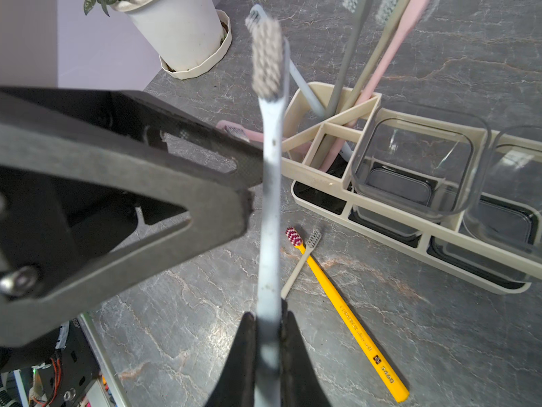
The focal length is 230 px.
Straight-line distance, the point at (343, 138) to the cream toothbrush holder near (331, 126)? 1.4cm
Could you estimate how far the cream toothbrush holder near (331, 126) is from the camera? 19.1cm
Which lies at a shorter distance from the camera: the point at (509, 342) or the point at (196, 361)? the point at (509, 342)
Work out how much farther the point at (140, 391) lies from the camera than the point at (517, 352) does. 7.3cm
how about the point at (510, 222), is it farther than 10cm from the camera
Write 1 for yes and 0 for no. 1
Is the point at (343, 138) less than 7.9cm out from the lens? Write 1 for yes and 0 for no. 0
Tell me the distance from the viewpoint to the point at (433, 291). 23.1cm
